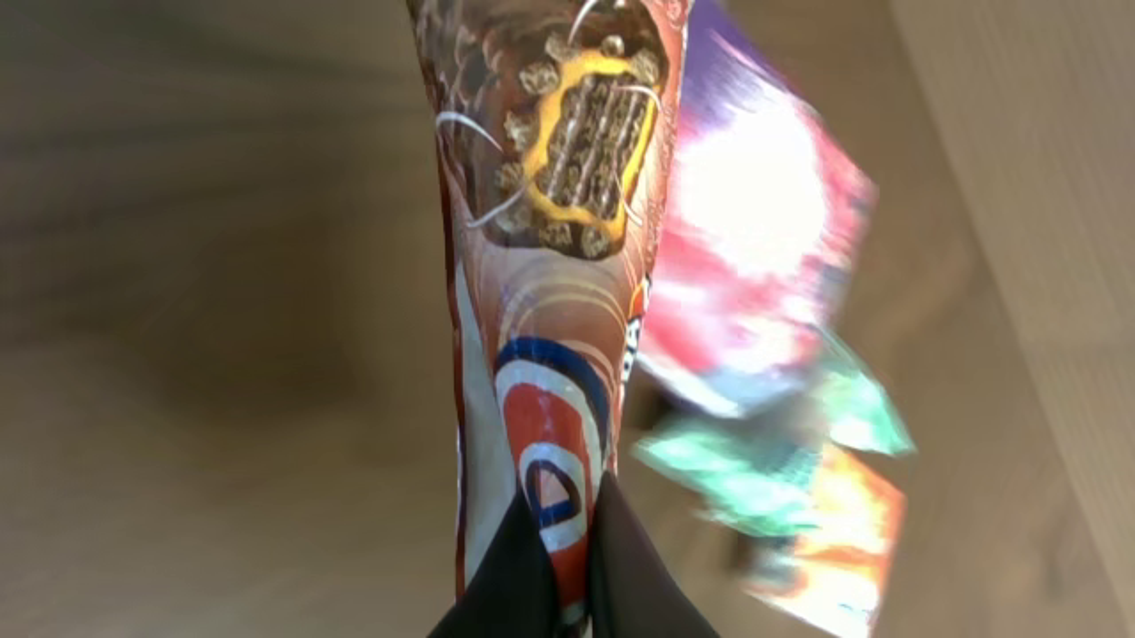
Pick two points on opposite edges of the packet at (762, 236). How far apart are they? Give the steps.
True span ≈ 12.6 cm
Endpoints: (735, 417), (785, 84)
Apparent span = sqrt((785 - 735)^2 + (417 - 84)^2) = 337 px
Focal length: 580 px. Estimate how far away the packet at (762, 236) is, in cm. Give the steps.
Depth = focal length * true span / apparent span = 580 * 12.6 / 337 = 21.7 cm
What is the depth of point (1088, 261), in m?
0.421
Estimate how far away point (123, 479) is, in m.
0.149
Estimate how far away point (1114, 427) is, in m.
0.454
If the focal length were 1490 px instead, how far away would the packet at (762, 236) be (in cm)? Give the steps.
Depth = focal length * true span / apparent span = 1490 * 12.6 / 337 = 55.7 cm
